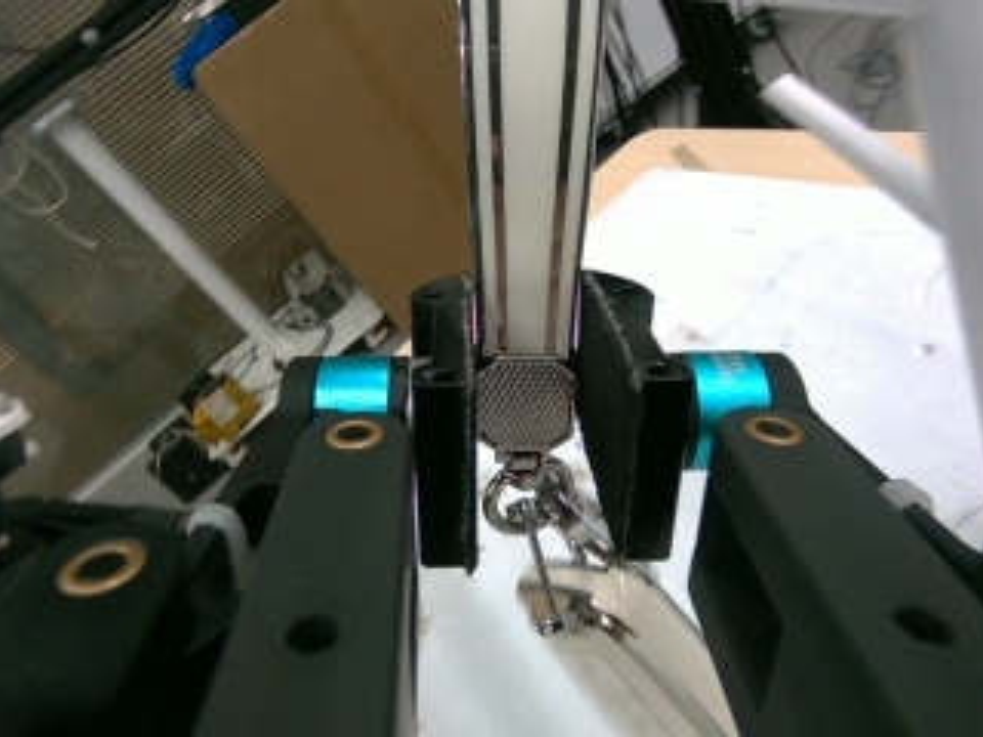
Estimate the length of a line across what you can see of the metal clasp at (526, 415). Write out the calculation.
True span ≈ 1.5 cm
Opposite edges: (526, 357), (526, 452)
Span in the image = 452 - 357 = 95 px
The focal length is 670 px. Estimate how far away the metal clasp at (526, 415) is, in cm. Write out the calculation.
Distance = focal length · true span / span in the image = 670 · 1.5 / 95 = 10.6 cm
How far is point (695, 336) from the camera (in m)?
0.356
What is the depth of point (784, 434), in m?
0.071
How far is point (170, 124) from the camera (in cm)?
99.9
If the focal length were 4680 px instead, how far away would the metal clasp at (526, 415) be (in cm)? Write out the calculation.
Distance = focal length · true span / span in the image = 4680 · 1.5 / 95 = 73.9 cm
